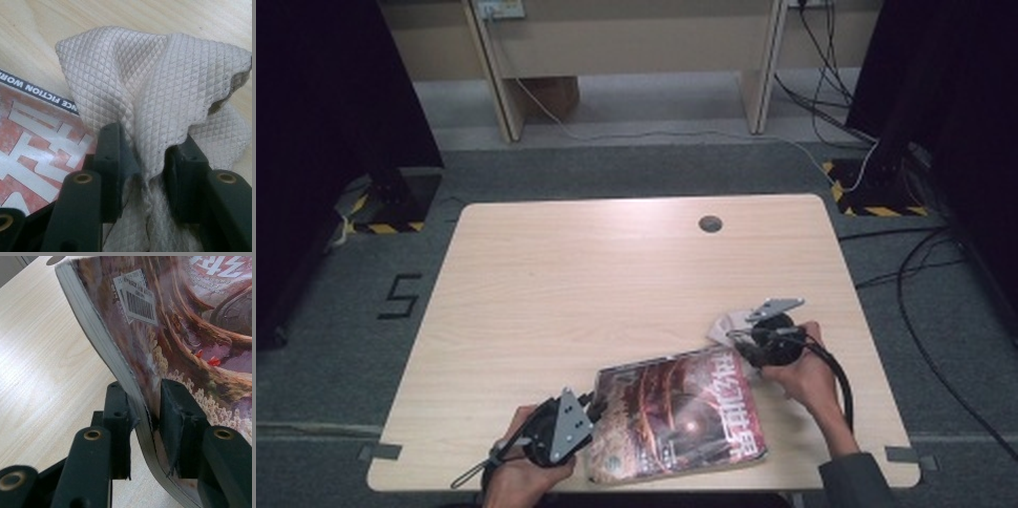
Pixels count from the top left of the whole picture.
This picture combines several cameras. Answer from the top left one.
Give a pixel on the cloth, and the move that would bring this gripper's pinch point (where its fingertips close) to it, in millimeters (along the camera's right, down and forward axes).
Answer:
(159, 84), offset (7, -23, -22)

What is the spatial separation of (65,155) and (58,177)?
1.2 centimetres

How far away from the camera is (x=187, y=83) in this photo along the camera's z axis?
0.089m

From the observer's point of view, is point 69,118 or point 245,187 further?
point 69,118

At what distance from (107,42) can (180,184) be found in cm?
6.4

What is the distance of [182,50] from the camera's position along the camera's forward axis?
0.094m

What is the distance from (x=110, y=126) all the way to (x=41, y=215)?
0.135 ft

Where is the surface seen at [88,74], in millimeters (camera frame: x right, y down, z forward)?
(-15, -21, 93)

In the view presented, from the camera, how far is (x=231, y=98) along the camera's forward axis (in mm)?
144

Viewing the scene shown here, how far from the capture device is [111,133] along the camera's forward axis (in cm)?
8.6

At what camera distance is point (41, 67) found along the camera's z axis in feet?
0.446

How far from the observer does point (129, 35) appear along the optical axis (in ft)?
0.323

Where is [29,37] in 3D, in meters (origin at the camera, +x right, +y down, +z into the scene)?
(-0.061, -0.056, 0.143)

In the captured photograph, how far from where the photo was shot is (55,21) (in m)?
0.149

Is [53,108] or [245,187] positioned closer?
[245,187]

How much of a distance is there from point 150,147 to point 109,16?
0.370ft

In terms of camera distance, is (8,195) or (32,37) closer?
(8,195)

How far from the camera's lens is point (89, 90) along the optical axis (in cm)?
9.3
